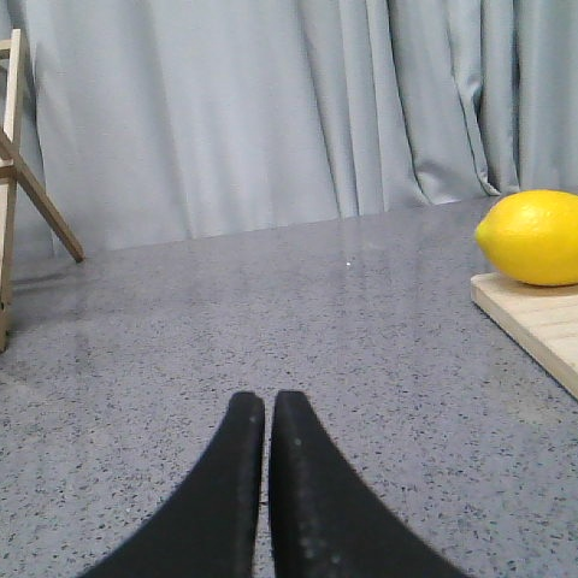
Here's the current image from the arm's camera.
(1) How far must the fingertips go to be at the lemon at 548,237?
Solution: 31.6 cm
